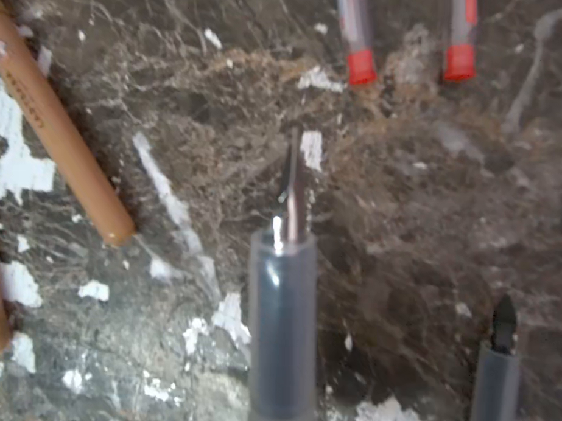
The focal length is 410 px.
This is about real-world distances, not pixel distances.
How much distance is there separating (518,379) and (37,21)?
7.13 inches

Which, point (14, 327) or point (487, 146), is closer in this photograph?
point (487, 146)

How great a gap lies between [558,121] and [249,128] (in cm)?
8.8

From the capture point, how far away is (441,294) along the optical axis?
4.87 inches

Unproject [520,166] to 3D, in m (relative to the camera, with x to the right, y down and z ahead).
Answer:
(0.068, -0.012, 0.117)

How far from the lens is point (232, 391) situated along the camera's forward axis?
0.136m

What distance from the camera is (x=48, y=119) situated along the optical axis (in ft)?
0.417

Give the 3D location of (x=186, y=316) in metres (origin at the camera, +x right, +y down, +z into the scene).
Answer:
(-0.031, 0.032, 0.136)

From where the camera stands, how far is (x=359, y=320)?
128mm

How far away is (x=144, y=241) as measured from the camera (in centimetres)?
13.6

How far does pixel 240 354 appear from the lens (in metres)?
0.134

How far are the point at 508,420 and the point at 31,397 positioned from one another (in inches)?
6.04

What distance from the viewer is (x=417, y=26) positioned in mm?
118

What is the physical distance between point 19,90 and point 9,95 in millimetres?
19

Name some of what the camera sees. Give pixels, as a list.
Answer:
- green pen (281, 327)

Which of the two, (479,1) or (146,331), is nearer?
(479,1)

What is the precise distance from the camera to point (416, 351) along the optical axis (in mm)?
126
